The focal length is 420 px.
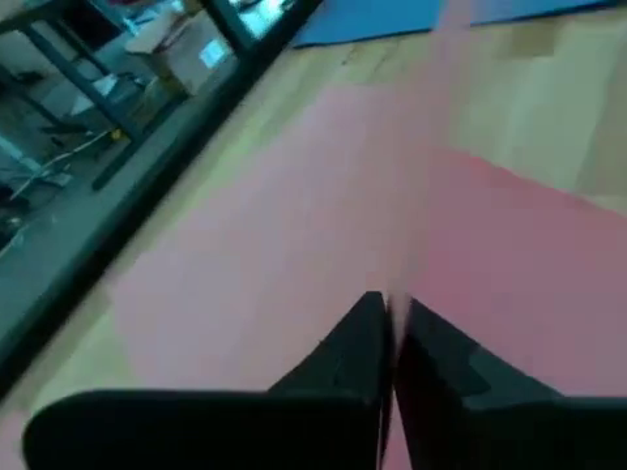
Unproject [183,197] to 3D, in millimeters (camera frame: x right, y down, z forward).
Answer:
(-108, -31, 366)

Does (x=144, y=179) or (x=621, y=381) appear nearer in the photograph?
(x=621, y=381)

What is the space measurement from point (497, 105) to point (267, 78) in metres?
0.247

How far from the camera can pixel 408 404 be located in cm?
8.9

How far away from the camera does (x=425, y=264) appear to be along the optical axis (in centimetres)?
21.2

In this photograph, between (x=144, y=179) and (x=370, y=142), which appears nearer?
(x=370, y=142)

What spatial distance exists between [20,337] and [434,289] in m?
0.306

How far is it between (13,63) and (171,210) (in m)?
3.572

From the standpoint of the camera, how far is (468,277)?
7.70 inches

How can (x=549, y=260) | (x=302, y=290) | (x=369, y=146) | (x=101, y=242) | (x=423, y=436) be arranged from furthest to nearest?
(x=101, y=242), (x=369, y=146), (x=302, y=290), (x=549, y=260), (x=423, y=436)

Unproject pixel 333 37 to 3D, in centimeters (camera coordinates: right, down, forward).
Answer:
(2.0, -19.3, 41.4)

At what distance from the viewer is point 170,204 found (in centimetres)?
37.0

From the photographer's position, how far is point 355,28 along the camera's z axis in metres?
0.407

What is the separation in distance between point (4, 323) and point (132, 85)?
1735 millimetres

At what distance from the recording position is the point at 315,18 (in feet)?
1.534

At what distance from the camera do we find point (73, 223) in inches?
92.04

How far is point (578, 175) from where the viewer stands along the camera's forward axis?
0.198 metres

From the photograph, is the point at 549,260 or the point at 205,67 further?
the point at 205,67

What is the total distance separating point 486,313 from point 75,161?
3.242 m

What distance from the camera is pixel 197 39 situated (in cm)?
273.3

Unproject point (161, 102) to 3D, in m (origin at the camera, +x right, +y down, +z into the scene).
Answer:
(-0.988, -0.866, 2.851)

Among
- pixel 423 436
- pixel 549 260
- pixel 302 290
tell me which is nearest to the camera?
pixel 423 436

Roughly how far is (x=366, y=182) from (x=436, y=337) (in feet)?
0.662
